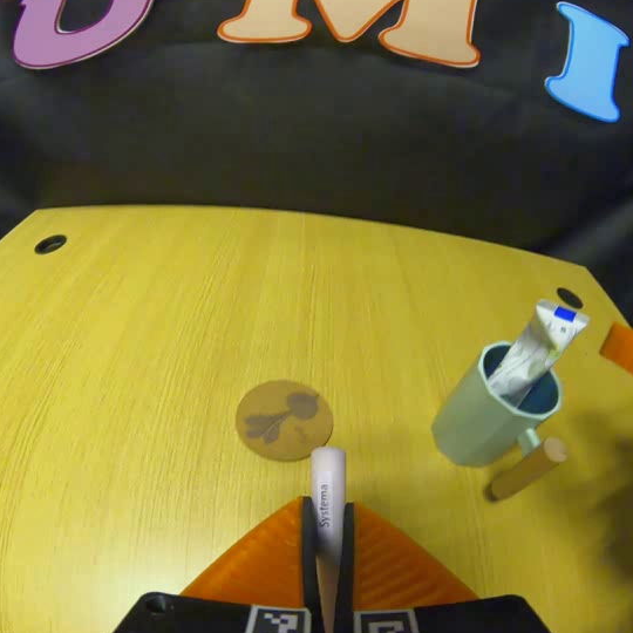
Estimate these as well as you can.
Toward which side of the image, left or right, must the toothpaste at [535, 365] move to be horizontally centred?
[A] left
[B] right
Answer: A
If the robot picked up the cup, which horizontal direction would it need to carry it to reach the coaster at [284, 417]?
[A] right
[B] left
Answer: B
Fingers open to 3.8 centimeters. Is the coaster at [284, 417] narrow enough for them?
[A] No
[B] Yes
Answer: A
